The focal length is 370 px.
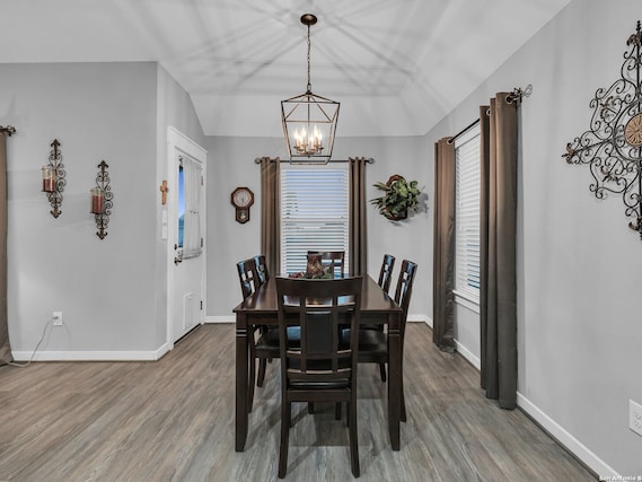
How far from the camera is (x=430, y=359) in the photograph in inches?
141

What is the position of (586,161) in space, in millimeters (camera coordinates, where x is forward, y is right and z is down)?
(1973, 1446, -431)

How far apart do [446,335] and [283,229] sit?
2.56 meters

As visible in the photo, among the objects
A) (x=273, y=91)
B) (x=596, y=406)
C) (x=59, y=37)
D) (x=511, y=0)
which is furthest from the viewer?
(x=273, y=91)

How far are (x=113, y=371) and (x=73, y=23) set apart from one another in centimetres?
299

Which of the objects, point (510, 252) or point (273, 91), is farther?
point (273, 91)

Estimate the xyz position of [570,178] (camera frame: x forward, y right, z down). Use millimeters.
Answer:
(2096, 1443, -359)

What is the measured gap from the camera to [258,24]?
3.13m

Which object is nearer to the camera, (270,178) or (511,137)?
(511,137)

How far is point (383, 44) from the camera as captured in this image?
11.2ft

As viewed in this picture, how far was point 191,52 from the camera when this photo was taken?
3.58 metres

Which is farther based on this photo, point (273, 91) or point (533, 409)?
point (273, 91)

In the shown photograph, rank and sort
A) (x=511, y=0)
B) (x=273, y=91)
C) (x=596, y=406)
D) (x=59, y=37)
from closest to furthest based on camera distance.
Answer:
(x=596, y=406), (x=511, y=0), (x=59, y=37), (x=273, y=91)

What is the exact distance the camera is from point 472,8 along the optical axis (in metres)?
2.65

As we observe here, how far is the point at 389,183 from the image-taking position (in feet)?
16.3

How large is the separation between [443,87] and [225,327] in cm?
386

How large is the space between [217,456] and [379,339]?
115 cm

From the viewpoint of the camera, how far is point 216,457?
206 cm

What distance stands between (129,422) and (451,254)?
321cm

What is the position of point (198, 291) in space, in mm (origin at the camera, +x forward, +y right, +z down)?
(4858, -1579, 654)

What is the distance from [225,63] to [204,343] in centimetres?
299

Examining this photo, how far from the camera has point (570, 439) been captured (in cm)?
203

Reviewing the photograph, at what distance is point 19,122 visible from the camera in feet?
12.0
